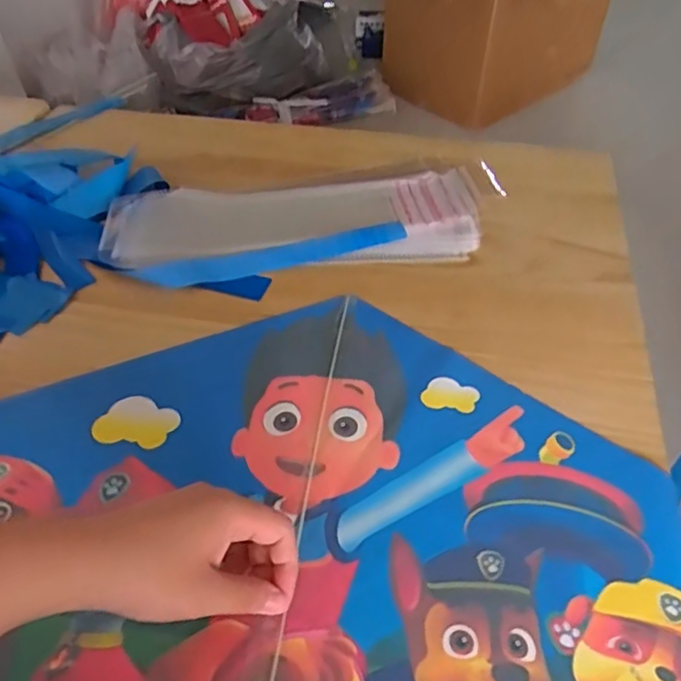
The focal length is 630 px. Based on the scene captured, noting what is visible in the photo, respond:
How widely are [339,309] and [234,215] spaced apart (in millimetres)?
174

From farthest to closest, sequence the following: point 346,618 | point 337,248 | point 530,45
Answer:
point 530,45, point 337,248, point 346,618

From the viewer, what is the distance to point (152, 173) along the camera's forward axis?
0.733 metres

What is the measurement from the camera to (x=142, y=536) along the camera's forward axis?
33.9cm

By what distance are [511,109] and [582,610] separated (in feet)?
5.685

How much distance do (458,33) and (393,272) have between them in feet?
3.894

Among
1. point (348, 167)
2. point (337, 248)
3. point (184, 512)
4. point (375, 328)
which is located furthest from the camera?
point (348, 167)

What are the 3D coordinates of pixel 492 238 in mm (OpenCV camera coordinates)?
(165, -111, 679)

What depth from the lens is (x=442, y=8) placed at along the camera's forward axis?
152.9 cm

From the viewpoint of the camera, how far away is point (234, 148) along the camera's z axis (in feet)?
2.654

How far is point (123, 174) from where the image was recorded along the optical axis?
73.7 centimetres

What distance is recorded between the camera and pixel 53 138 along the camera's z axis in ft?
2.703

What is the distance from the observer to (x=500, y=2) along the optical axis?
152.7 centimetres

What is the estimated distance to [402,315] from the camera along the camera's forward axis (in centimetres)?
61.4

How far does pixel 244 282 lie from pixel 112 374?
160 millimetres

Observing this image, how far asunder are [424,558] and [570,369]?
22.5 centimetres

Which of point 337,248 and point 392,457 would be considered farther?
point 337,248

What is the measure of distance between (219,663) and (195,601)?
0.235 feet

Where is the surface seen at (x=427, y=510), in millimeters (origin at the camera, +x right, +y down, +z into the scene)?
(65, 126, 465)

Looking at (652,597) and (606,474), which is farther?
(606,474)

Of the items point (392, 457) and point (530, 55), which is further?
point (530, 55)

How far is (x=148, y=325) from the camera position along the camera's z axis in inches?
23.54

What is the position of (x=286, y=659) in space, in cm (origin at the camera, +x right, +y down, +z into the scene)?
(-3.4, 20.1, 39.4)
